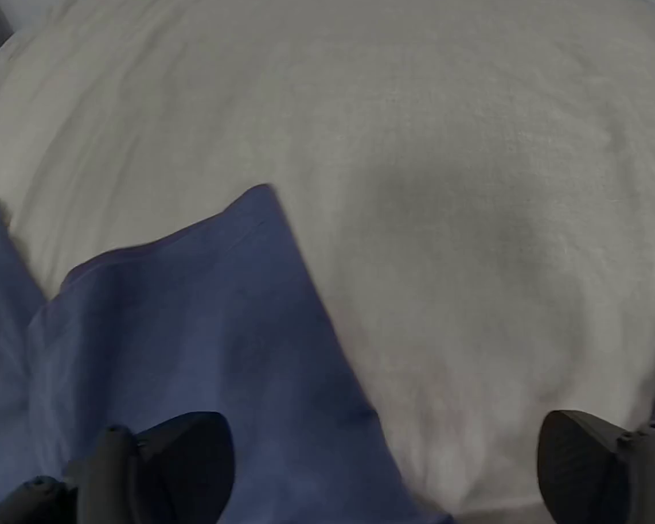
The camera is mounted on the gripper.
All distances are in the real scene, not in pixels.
Tell me how far it is between the spot at pixel (533, 301) and the spot at pixel (300, 171). No need to be exact.
~13 centimeters.
How do the spot at pixel (533, 301) and the spot at pixel (389, 508) compare, which is closer to the camera?
The spot at pixel (389, 508).
the spot at pixel (300, 171) further than 10 centimeters from cam
True or false?
True.
ok so the spot at pixel (392, 196) and the spot at pixel (483, 289), which one is further away from the camera in this shot
The spot at pixel (392, 196).
